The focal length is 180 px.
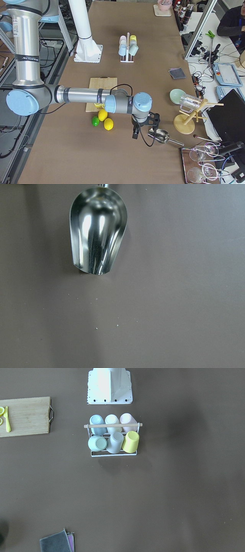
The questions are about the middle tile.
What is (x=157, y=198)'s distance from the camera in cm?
33.6

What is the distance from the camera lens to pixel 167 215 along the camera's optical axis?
336 millimetres

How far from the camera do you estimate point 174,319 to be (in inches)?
13.18

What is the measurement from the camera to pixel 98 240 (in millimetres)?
312

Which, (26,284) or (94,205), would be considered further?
(26,284)

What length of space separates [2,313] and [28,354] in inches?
3.55

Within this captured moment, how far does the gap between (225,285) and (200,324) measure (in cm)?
8.8

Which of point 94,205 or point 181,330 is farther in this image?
point 181,330

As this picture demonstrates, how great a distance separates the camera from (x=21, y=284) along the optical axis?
333mm

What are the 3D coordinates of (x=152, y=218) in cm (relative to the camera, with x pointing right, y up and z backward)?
(5.6, 10.7, -33.5)

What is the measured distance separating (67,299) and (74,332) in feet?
0.21

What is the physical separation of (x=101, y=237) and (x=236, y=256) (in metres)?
0.26

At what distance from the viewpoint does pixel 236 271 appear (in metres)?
0.34

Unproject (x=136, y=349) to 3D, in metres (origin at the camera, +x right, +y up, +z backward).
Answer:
(0.026, -0.139, -0.334)

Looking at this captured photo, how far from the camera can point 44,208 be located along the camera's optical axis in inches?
13.18

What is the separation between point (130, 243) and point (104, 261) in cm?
6.3

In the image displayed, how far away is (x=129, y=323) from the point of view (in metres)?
0.33

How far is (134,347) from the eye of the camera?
33.4 centimetres

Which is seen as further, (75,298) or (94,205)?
(75,298)

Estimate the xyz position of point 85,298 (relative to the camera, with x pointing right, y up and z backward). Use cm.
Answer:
(-7.0, -4.3, -33.4)

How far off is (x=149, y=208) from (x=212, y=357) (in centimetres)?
30.8
